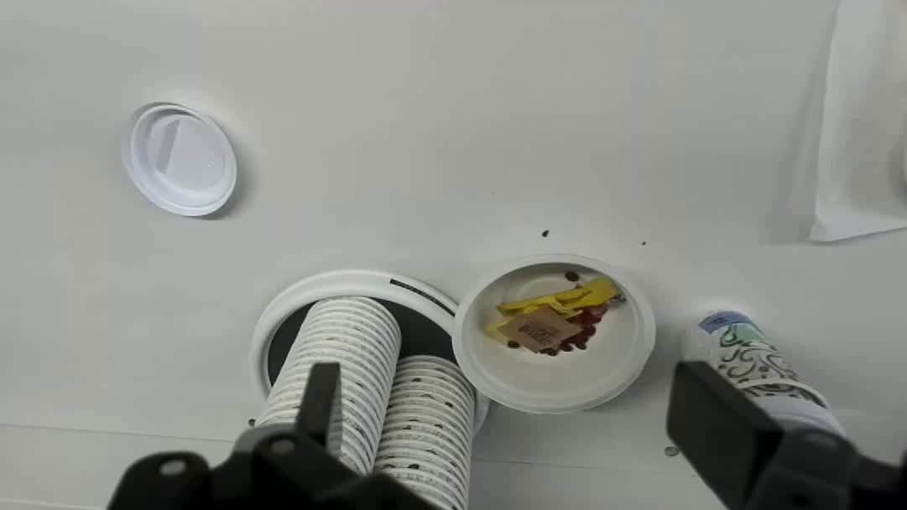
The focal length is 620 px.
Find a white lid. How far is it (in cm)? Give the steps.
Pixel: (185, 159)
Edges: (128, 143), (238, 179)
Apparent span = sqrt((238 - 128)^2 + (179 - 143)^2) = 116 px
Physical span ≈ 9.3 cm
Depth = focal length * physical span / apparent span = 620 * 9.3 / 116 = 49.7 cm
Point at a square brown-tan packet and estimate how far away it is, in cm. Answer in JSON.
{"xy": [540, 328], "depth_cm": 51.4}
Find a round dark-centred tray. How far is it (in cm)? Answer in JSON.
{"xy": [284, 300], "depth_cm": 54.0}
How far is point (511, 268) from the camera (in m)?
0.497
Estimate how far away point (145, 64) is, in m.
0.470
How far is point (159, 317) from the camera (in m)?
0.609
